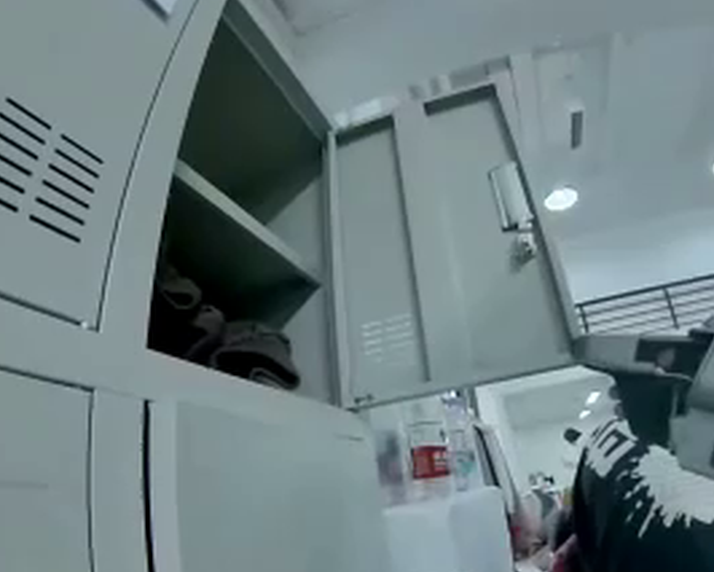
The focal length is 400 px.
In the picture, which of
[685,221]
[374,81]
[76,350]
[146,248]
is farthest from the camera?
[685,221]

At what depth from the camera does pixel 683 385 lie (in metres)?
0.26

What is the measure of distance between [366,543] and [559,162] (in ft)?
18.71

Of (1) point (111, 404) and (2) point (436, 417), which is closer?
(1) point (111, 404)

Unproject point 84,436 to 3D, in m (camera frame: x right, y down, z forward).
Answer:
(-0.131, 0.064, 0.171)

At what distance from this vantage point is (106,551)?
152 millimetres

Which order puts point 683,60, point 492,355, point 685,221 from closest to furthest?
point 492,355 → point 683,60 → point 685,221

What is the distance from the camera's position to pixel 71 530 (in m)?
0.14

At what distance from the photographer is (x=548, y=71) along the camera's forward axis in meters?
4.08

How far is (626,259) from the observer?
17.871ft

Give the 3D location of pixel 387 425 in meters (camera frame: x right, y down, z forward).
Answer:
(0.049, 0.238, 0.666)

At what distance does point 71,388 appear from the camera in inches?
6.88

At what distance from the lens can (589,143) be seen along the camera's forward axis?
4707 millimetres

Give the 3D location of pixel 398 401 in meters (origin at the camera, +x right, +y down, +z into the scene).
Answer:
(0.044, 0.127, 0.435)

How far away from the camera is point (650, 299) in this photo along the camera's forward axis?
5.10m

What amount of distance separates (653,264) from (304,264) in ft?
21.35

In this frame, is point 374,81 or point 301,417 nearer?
point 301,417

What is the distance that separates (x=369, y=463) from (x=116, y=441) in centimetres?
28.9

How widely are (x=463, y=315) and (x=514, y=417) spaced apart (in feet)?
18.86

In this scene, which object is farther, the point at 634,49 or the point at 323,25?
the point at 634,49

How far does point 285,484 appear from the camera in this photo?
282mm

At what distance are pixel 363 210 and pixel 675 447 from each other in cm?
46.1

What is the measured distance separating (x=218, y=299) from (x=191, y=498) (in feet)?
1.23
